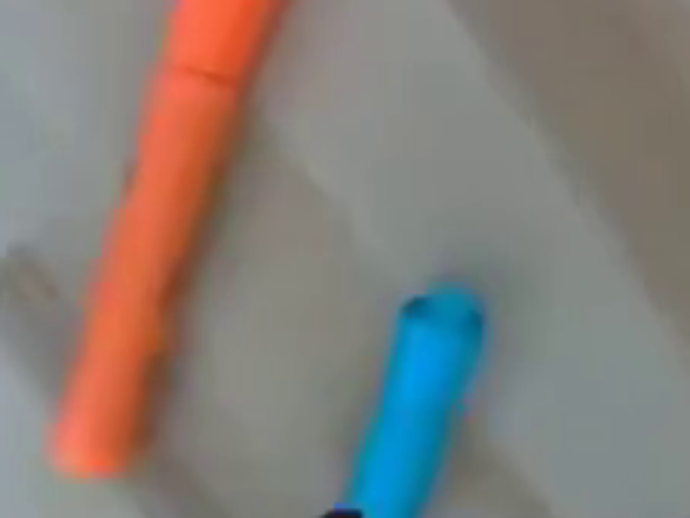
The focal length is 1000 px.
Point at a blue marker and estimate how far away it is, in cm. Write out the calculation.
Location: (443, 320)
Edge pixels: (363, 448), (437, 469)
Size in the image = √((437 − 363)² + (469 − 448)²) = 77 px
Actual size ≈ 1.6 cm
Depth = focal length × actual size / size in the image = 1000 × 1.6 / 77 = 20.8 cm
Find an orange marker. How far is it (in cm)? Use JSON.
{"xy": [225, 4], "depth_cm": 18.6}
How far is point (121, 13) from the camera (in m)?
0.20
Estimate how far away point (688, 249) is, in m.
0.20
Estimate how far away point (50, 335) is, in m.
0.23
